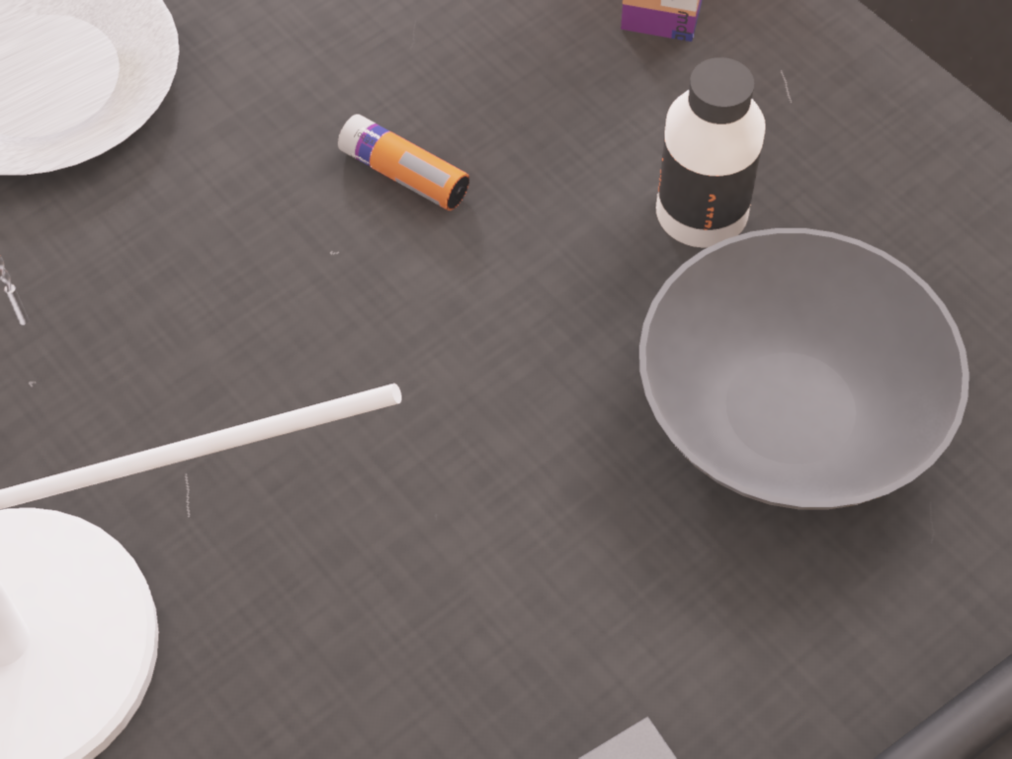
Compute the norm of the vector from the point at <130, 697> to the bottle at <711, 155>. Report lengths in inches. Straight-line distance, the point at <130, 697> to the bottle at <711, 155>: 14.3in.
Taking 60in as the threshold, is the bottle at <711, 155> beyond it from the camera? No
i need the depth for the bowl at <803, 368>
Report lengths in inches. The distance from the camera to the bowl at <803, 368> comes out to 33.3in.
